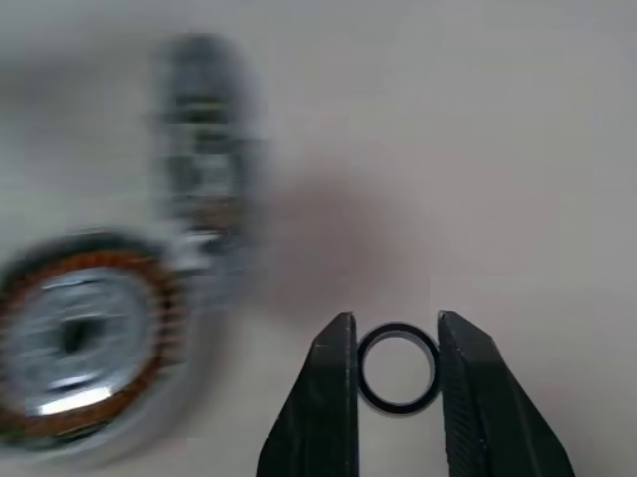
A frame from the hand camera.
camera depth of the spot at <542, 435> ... 0.068 metres.
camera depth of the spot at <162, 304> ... 0.163 metres.
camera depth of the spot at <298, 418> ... 0.072 metres.
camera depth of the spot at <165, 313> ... 0.161 metres.
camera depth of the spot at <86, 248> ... 0.175 metres.
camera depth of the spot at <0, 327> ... 0.161 metres.
